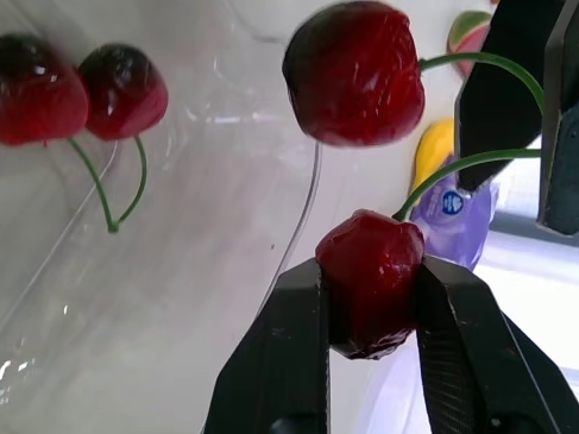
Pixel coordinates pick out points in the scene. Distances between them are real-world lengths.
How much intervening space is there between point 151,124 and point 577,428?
154 millimetres

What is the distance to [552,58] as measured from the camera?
8.0cm

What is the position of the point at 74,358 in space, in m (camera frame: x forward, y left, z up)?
(0.176, 0.078, -0.052)

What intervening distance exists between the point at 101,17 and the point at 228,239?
0.114 metres

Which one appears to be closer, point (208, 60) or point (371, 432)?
point (208, 60)

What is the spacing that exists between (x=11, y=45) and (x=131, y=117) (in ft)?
0.123

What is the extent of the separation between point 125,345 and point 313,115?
0.139 meters

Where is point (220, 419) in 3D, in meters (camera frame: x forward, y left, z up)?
(0.060, 0.009, -0.026)

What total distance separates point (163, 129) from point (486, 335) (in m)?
0.158

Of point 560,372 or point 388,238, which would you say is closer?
point 560,372

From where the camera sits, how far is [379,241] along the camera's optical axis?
8.4cm

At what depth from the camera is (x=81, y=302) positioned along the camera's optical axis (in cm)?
17.6

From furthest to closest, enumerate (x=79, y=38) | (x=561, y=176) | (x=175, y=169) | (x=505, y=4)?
(x=175, y=169) → (x=79, y=38) → (x=505, y=4) → (x=561, y=176)

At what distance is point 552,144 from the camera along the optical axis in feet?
0.261

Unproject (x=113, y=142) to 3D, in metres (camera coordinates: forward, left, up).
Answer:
(0.176, 0.063, 0.027)

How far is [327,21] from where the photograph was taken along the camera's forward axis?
9.8cm

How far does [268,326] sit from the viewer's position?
7.2 centimetres

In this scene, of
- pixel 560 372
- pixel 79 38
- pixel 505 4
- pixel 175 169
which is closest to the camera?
pixel 560 372

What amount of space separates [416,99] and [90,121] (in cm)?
11.1

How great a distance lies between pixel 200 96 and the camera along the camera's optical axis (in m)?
0.208

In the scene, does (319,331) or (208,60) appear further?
(208,60)

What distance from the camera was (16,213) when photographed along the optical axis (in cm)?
15.4

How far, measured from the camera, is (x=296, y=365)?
0.210 ft
